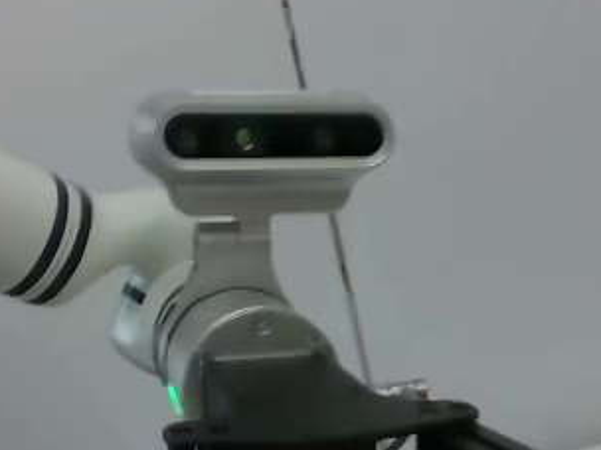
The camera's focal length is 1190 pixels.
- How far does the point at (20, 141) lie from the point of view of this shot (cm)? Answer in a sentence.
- Seen from the camera, the point at (20, 141) lies at a depth of 84.4 cm.
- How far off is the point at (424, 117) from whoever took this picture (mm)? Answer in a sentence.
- Looking through the camera, the point at (424, 117) is about 878 mm away.
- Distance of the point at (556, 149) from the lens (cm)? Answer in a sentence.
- The point at (556, 149) is at a depth of 89.0 cm.
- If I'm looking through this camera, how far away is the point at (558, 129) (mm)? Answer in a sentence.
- The depth of the point at (558, 129) is 890 mm.
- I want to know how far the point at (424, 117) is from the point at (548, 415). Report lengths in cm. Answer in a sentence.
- The real-world distance between the point at (424, 117) and the point at (548, 415) is approximately 24.5 cm.
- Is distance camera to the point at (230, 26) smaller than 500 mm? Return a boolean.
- false
